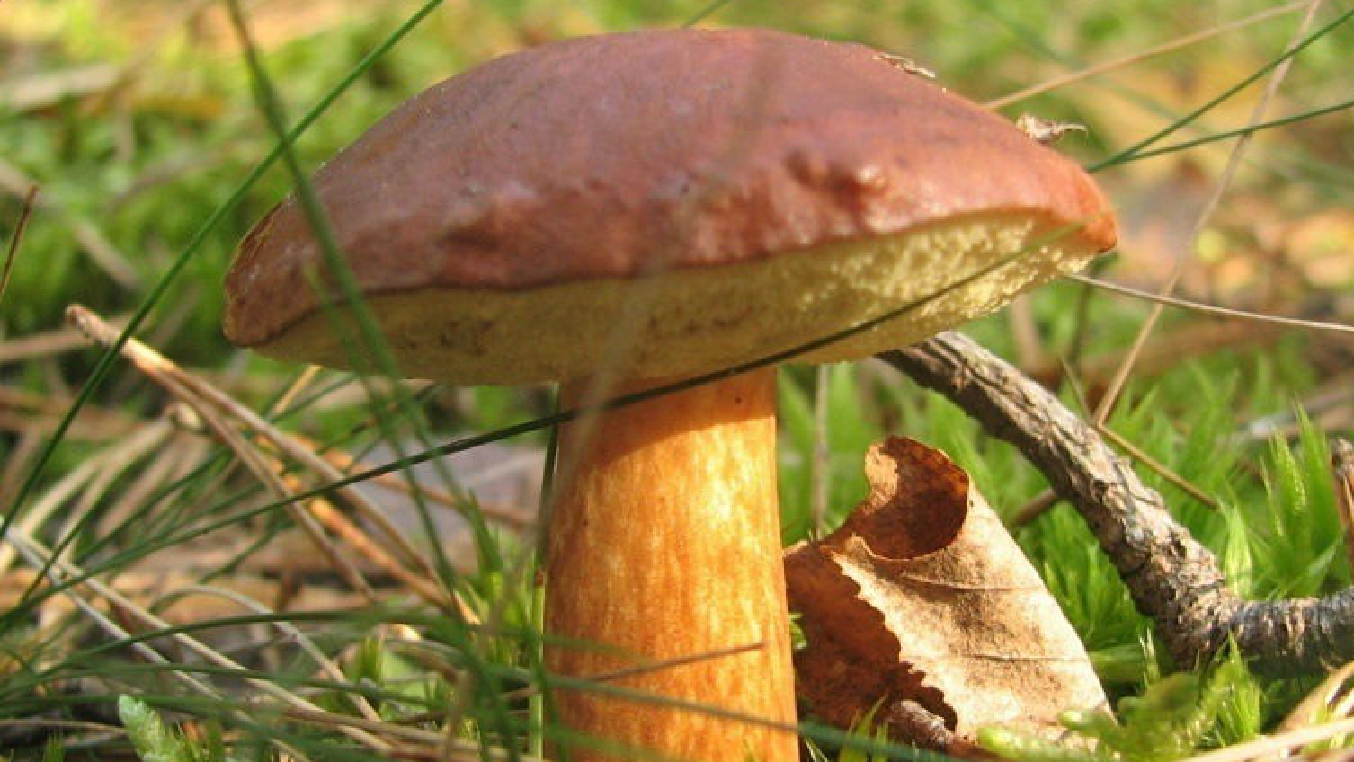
Q1. 5.3 cm wide hole, the dried brown leaf @ (934, 610) pass or not
True or false?
A1. True

Q2. Need the farther of the bay bolete mushroom @ (657, 295) and the mushroom stem @ (671, 611) from the camera.
A2. mushroom stem

Q3. depth from camera for the dried brown leaf @ (934, 610)
Answer in centimetres. Digits only.
A3. 20.4

